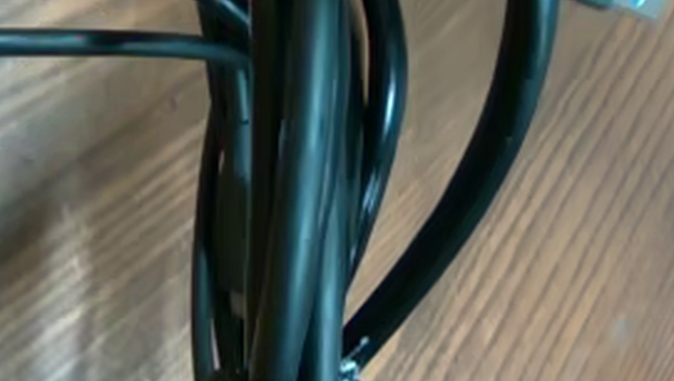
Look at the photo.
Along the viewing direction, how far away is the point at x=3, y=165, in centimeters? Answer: Maybe 20.3 cm.
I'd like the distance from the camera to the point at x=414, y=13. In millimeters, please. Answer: Roughly 306 mm.
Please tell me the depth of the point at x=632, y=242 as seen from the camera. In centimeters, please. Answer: About 36.6 cm.
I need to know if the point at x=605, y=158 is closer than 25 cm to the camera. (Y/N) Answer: N
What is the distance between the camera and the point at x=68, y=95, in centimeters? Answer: That's 21.7 cm.
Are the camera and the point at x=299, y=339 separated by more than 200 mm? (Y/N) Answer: N
